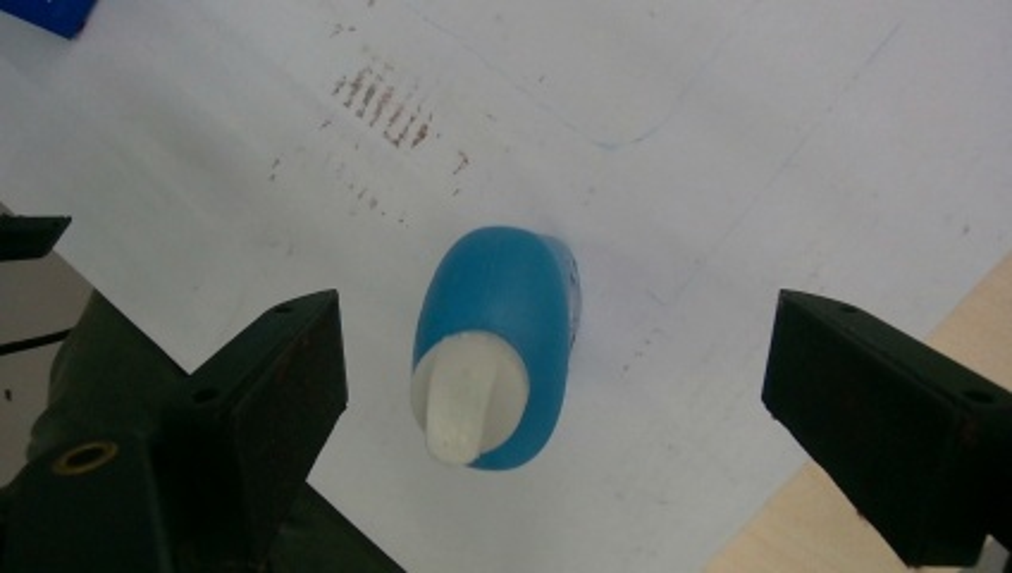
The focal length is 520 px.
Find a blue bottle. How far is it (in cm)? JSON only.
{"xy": [500, 309], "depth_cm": 15.9}
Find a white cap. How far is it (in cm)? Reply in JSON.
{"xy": [469, 383], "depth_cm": 14.3}
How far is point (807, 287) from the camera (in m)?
0.303
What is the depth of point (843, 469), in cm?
8.1
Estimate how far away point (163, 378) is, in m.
0.492
